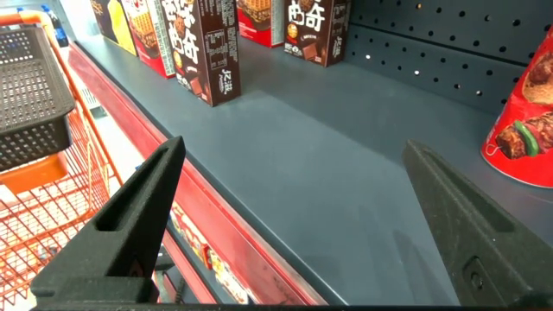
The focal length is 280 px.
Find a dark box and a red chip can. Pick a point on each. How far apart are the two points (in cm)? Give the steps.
Dark box: pixel (317, 17), depth: about 46.7 cm
Red chip can: pixel (517, 147), depth: about 25.5 cm
Gap in the image plane: about 26.7 cm
Depth gap = 46.7 - 25.5 = 21.2 cm
Distance = sqrt(gap in the image plane^2 + depth gap^2) = sqrt(26.7^2 + 21.2^2) = 34.1 cm
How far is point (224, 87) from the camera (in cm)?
38.8
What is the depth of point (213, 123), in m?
0.351
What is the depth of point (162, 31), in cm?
41.5
